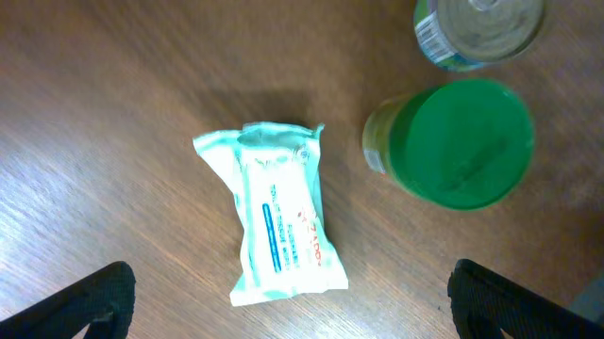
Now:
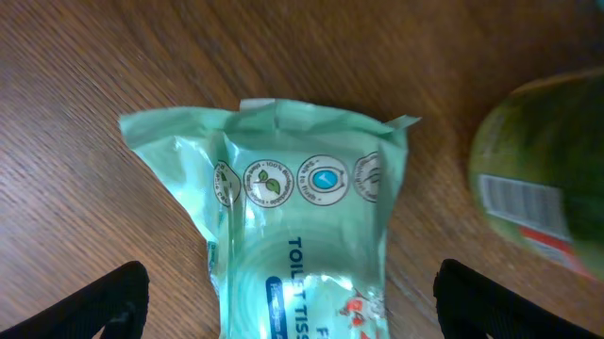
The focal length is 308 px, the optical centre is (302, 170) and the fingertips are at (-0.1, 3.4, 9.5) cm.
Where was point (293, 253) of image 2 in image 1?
[272, 192]
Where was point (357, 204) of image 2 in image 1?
[297, 168]
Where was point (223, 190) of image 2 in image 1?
[239, 168]
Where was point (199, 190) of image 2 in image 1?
[229, 169]
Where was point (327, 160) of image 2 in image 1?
[283, 150]
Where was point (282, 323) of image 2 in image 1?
[271, 224]
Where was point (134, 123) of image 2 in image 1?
[199, 141]
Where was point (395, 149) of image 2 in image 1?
[314, 141]
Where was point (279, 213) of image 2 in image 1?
[264, 176]
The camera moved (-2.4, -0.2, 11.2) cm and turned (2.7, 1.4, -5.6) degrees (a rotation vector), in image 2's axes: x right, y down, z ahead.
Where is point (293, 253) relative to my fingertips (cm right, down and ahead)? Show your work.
In image 1: (272, 192)
Lens distortion: small
Without the rotation = (272, 192) rotated by (-2.7, -1.4, 5.6) degrees = (262, 203)
Disparity in y = 203 - 253 = -50 px
Pixels from centre = 203 - 170 = 33 px
Depth = (focal length × move down - pixels from centre × move ahead) / disparity = (308 × (-0.2) - 33 × 11.2) / (-50) = (-61.6 - 369.6) / (-50) = -431.2 / (-50) = 8.6 cm
Right of the camera = (x - centre x) × depth / focal length = (293 - 302) × 8.6 / 308 = -0.3 cm
Down from the camera = (y - centre y) × depth / focal length = (253 - 170) × 8.6 / 308 = 2.3 cm
Offset = (right, down, depth) - fingertips = (-0.3, 2.3, 8.6) - (-0.1, 3.4, 9.5) = (-0.2, -1.1, -0.9) cm
Would closing now pinch that exact spot? maybe
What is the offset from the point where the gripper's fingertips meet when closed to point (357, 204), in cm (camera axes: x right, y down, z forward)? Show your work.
In image 1: (297, 168)
Lens distortion: small
Without the rotation = (297, 168) rotated by (-2.7, -1.4, 5.6) degrees = (289, 182)
Disparity in x = 289 - 357 = -68 px
Pixels from centre = 289 - 302 = -13 px
Depth = (focal length × move right - pixels from centre × move ahead) / disparity = (308 × (-2.4) - (-13) × 11.2) / (-68) = (-739.2 - (-145.6)) / (-68) = -593.6 / (-68) = 8.7 cm
Right of the camera = (x - centre x) × depth / focal length = (357 - 302) × 8.7 / 308 = 1.6 cm
Down from the camera = (y - centre y) × depth / focal length = (204 - 170) × 8.7 / 308 = 1.0 cm
Offset = (right, down, depth) - fingertips = (1.6, 1.0, 8.7) - (-0.1, 3.4, 9.5) = (1.7, -2.4, -0.8) cm
Would closing now pinch that exact spot? no
